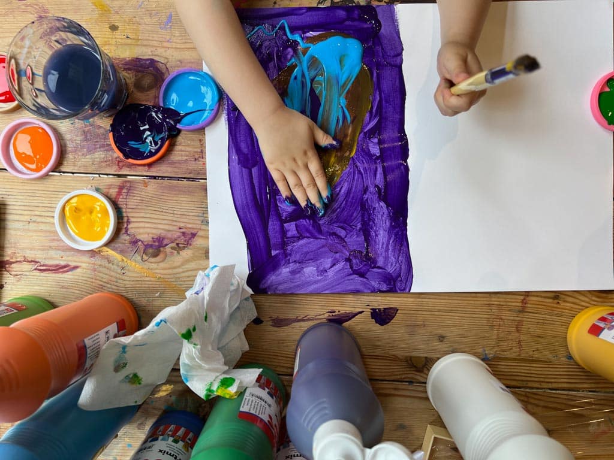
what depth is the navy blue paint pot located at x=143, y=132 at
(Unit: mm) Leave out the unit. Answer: 537
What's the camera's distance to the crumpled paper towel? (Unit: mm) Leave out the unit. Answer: 438
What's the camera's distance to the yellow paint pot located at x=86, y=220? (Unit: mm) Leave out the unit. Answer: 540
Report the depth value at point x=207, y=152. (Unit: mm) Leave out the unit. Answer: 535
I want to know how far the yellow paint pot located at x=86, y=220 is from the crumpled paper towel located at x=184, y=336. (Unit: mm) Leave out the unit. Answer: 198
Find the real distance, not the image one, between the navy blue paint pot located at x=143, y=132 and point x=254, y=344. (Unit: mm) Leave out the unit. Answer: 260
